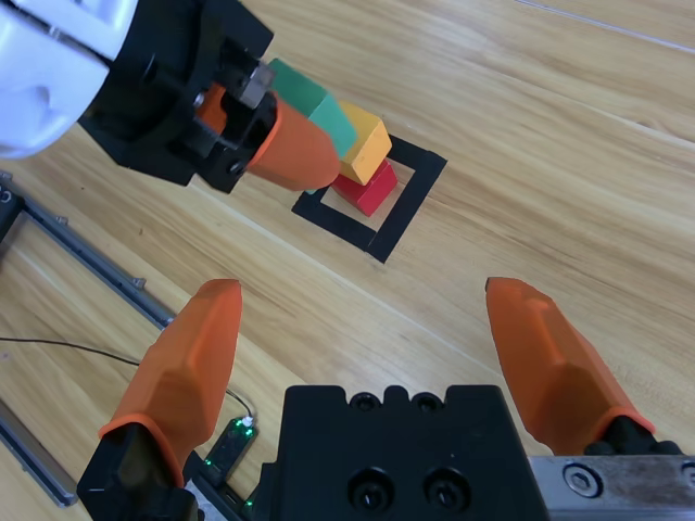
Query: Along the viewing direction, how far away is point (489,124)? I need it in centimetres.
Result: Close to 35.3 cm.
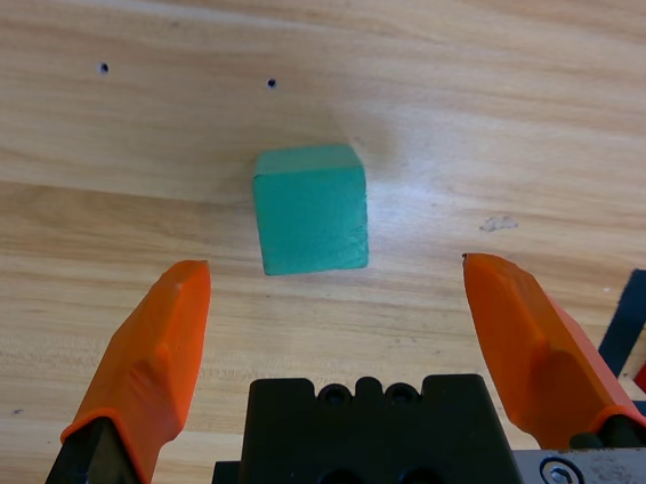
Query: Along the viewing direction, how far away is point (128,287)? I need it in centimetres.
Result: Close to 21.5 cm.
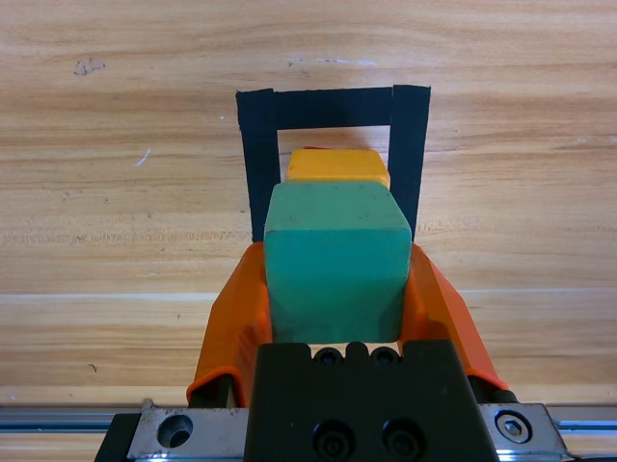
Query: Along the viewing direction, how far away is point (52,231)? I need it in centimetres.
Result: Close to 24.2 cm.
